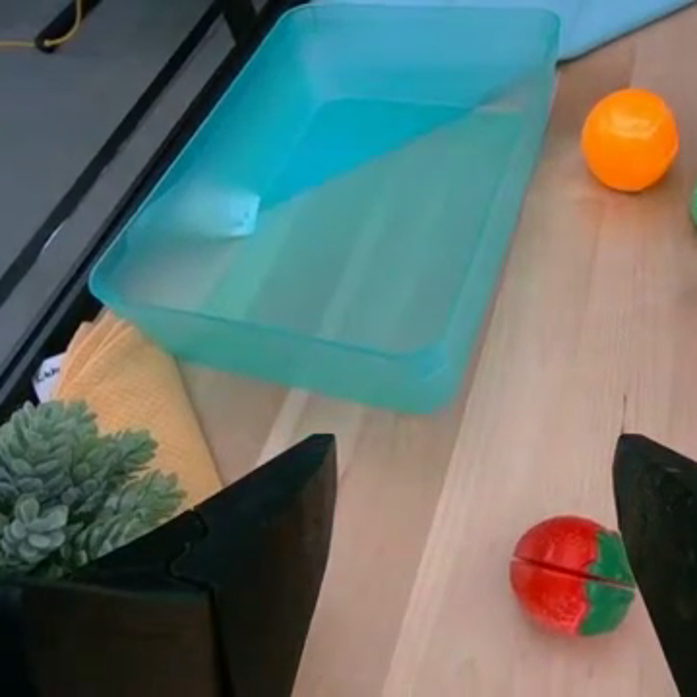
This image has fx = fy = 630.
Query: TCP to the tomato, side/vertical/depth components, in centimetres? Round it.
Result: Approximately 4 cm to the right, 10 cm down and 9 cm forward.
